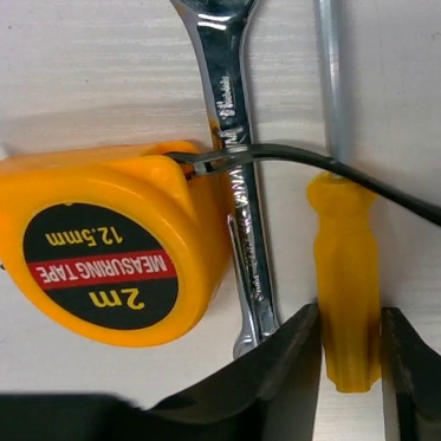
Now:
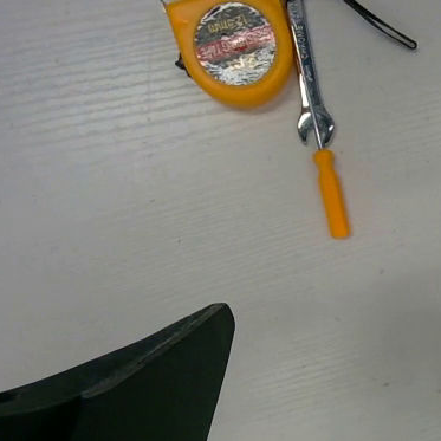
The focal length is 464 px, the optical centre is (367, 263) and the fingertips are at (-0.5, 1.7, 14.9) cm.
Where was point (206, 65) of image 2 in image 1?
[51, 292]
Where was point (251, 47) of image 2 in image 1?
[131, 280]
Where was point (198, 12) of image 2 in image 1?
[25, 206]
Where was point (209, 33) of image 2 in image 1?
[50, 246]
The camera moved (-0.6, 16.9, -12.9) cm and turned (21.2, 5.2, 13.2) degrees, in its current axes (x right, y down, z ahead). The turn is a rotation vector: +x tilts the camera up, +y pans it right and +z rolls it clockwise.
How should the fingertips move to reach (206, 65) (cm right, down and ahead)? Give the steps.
Match in image 1: (51, 292)
Lens distortion: small
With the camera's turn undone = (51, 292) rotated by (-21.2, -5.2, -13.2) degrees = (-25, 583)
Shift in y = 583 − 65 = 518 px
Pixels from centre = 583 − 263 = 320 px
Depth = (focal length × move down − pixels from centre × move ahead) ÷ shift = (464 × 16.9 − 320 × (-12.9)) ÷ 518 = (7841.6 − (-4128)) ÷ 518 = 11969.6 ÷ 518 = 23.1 cm
Right of the camera ≈ -8.2 cm
Down from the camera ≈ -10.0 cm
From the fingertips = (right, down, depth) − fingertips = (-8.2, -10.0, 23.1) − (-0.5, 1.7, 14.9) = (-7.7, -11.7, 8.2) cm
Between the fingers? no
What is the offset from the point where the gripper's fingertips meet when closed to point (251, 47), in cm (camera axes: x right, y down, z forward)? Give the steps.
Match in image 1: (131, 280)
Lens distortion: small
With the camera's turn undone = (131, 280) rotated by (-21.2, -5.2, -13.2) degrees = (77, 539)
Shift in y = 539 − 47 = 492 px
Pixels from centre = 539 − 263 = 276 px
Depth = (focal length × move down − pixels from centre × move ahead) ÷ shift = (464 × 16.9 − 276 × (-12.9)) ÷ 492 = (7841.6 − (-3560.4)) ÷ 492 = 11402 ÷ 492 = 23.2 cm
Right of the camera = (x − centre x) × depth ÷ focal length = (251 − 367) × 23.2 ÷ 464 = -5.8 cm
Down from the camera = (y − centre y) × depth ÷ focal length = (47 − 263) × 23.2 ÷ 464 = -10.8 cm
From the fingertips = (right, down, depth) − fingertips = (-5.8, -10.8, 23.2) − (-0.5, 1.7, 14.9) = (-5.3, -12.5, 8.3) cm
Between the fingers? no
